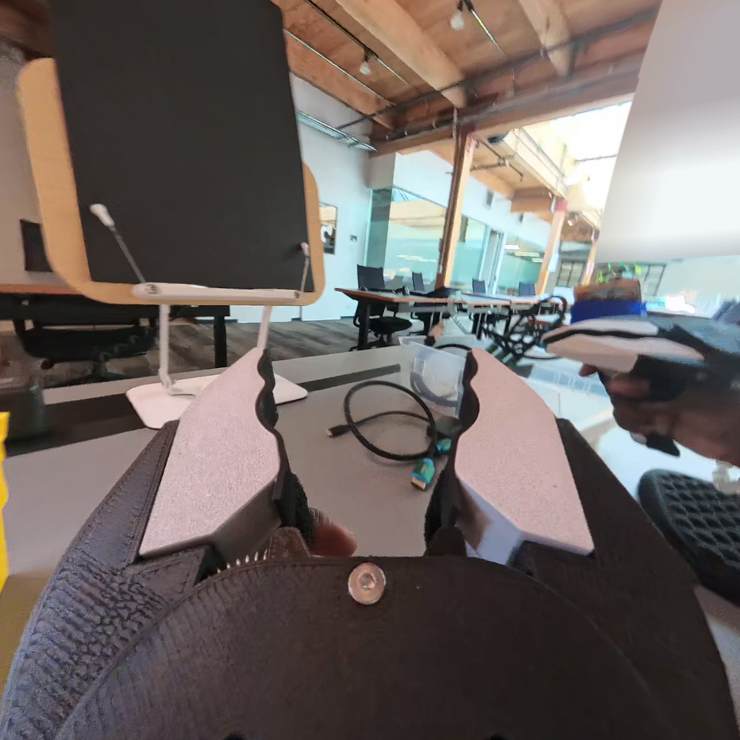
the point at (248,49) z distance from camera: 44.5 centimeters.
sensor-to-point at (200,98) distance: 39.6 centimeters.
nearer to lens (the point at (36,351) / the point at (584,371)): The point at (584,371).
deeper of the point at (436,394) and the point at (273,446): The point at (436,394).
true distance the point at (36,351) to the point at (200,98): 171.0 centimeters.
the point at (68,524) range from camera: 23.3 centimeters.
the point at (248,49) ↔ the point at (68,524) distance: 61.5 centimeters.
